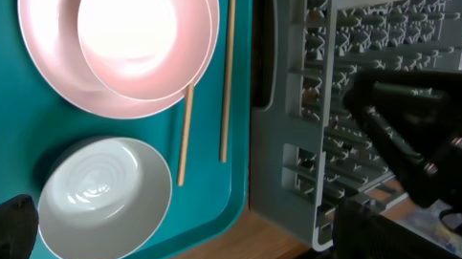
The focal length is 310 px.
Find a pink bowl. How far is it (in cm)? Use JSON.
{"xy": [143, 16], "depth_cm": 29.5}
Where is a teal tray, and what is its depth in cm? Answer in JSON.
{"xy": [6, 124], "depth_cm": 25.7}
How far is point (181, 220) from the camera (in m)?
0.376
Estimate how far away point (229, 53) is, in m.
0.359
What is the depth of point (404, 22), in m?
0.544
